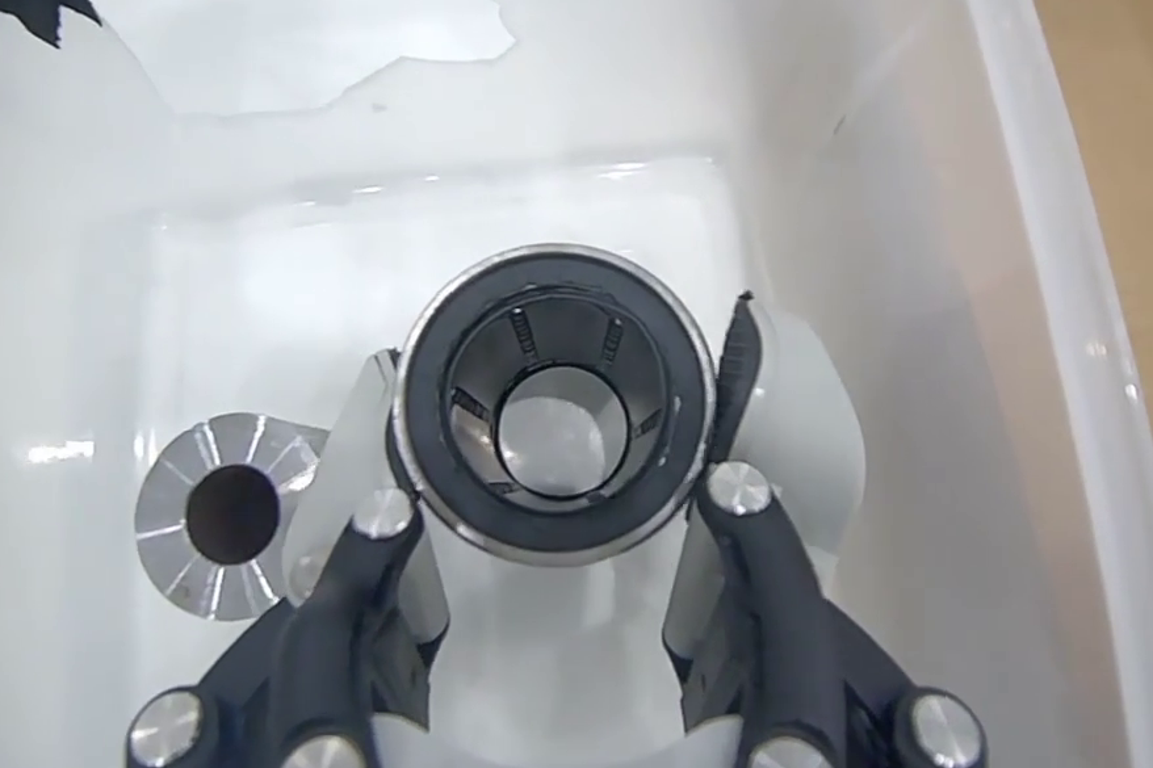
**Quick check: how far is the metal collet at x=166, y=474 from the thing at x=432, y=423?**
2.3 inches

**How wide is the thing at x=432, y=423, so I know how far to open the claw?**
2.0 inches

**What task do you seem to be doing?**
Picking up or placing a round, hollow part in a white bin.

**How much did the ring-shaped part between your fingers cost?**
I can't tell its cost from the photo.

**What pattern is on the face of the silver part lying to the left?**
It has straight lines radiating outward from its central hole, like spokes.

